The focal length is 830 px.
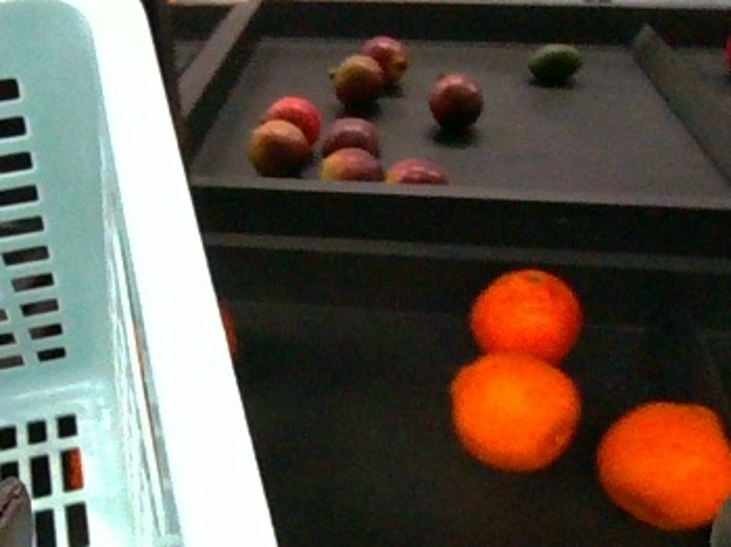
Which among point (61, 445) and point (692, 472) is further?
point (692, 472)

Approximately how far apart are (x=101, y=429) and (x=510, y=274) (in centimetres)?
49.5

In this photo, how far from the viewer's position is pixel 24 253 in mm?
327

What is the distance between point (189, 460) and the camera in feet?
0.54

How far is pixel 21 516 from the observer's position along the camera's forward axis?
0.304 ft

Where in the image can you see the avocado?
(554, 63)

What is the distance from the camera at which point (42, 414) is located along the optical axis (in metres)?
0.36

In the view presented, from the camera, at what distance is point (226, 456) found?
16.7cm

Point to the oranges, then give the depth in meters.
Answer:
(512,410), 0.638 meters

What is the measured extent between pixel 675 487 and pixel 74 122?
0.49 m

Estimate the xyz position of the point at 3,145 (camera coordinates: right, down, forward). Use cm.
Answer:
(-12.7, -4.5, 28.5)

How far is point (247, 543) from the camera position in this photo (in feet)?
0.51

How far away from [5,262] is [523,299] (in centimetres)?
51.1

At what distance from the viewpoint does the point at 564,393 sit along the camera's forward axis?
66.2 cm

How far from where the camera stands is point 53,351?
0.35 metres

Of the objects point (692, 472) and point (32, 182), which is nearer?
point (32, 182)

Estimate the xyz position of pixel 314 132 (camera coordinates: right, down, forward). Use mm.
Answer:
(-67, -180, 1083)
